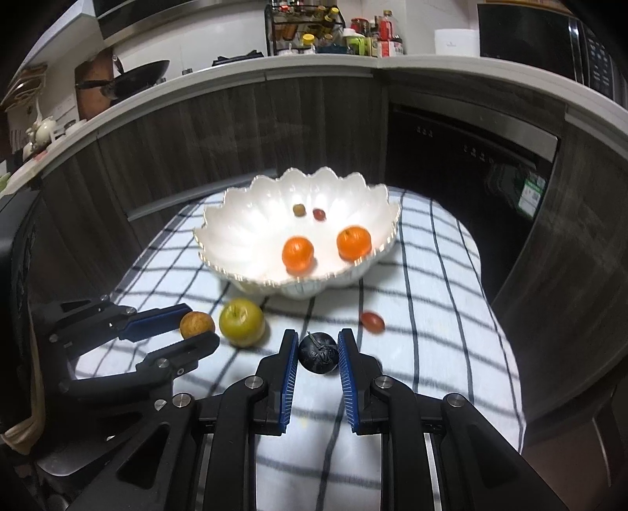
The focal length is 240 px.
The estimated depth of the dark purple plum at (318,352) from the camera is 0.11 m.
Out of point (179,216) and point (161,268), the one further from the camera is point (179,216).
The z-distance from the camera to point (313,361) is 0.11 m.
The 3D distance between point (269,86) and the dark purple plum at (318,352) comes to 0.76 m.
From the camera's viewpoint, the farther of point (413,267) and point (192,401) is point (413,267).
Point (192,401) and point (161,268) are 0.35 m apart.
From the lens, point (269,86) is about 0.56 m away.
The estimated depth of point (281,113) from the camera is 0.63 m.
